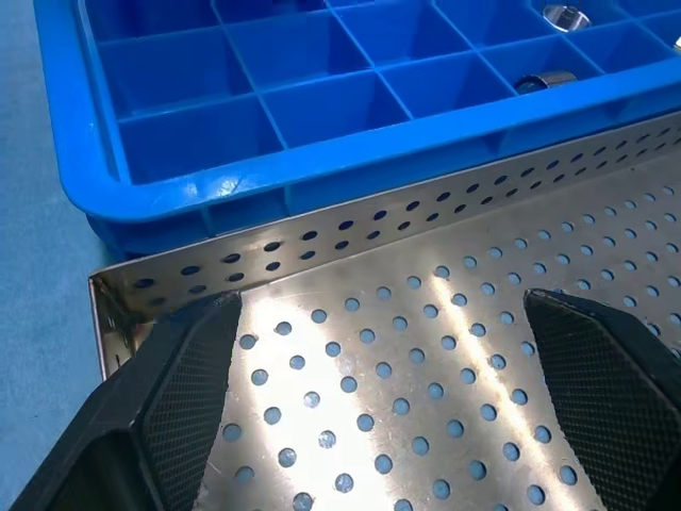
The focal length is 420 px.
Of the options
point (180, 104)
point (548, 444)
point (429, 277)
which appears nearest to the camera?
point (548, 444)

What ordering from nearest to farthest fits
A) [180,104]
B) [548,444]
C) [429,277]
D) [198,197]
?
[198,197], [548,444], [429,277], [180,104]

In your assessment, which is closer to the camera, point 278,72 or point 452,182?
point 452,182

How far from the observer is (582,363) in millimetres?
80

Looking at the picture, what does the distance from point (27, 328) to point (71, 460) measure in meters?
0.137

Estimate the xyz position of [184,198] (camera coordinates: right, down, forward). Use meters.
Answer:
(-0.045, -0.017, 0.126)

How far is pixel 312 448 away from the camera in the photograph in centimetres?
15.0

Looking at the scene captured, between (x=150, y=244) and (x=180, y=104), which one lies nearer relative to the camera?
(x=150, y=244)

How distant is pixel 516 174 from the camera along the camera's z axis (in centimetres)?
19.1

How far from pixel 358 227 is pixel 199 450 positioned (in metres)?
0.113

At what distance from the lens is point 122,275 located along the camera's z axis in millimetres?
136

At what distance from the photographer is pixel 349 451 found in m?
0.151

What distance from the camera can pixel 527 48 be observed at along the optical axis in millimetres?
225

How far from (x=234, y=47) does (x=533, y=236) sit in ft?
0.571

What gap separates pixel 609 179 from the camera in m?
0.235

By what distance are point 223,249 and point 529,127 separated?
0.436 feet

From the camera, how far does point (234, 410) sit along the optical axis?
154 mm

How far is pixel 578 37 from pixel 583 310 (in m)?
0.219

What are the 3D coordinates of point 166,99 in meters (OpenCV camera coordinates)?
(-0.088, -0.082, 0.221)

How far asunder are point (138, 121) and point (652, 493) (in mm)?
193

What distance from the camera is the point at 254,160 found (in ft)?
0.452

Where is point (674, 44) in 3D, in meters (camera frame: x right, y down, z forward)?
(0.210, -0.130, 0.256)
